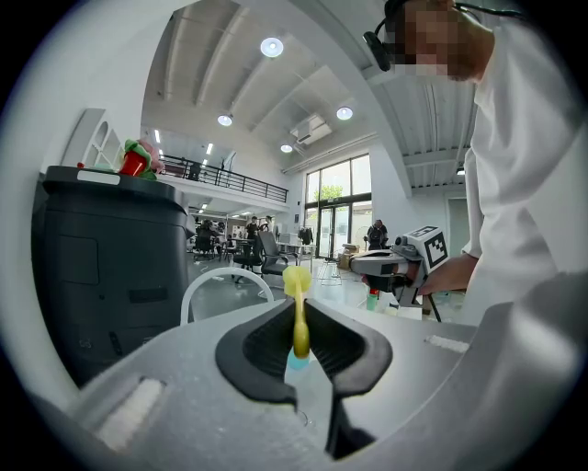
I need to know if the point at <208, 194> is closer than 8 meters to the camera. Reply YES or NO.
YES
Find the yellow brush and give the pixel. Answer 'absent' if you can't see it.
<301, 338>
